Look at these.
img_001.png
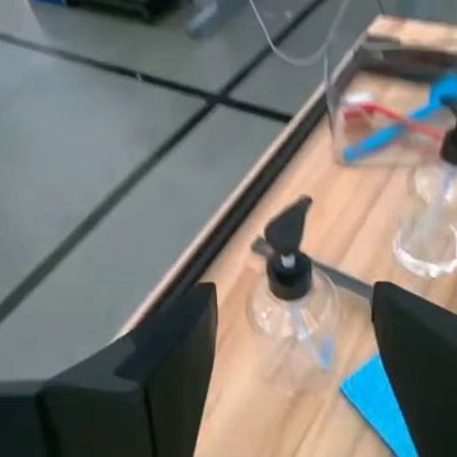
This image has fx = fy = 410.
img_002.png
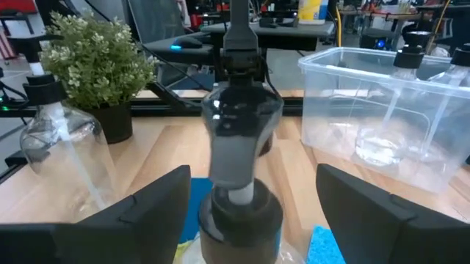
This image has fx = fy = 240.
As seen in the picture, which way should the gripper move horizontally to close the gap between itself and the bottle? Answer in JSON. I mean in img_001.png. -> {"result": "right"}
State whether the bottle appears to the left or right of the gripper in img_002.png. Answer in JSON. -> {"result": "left"}
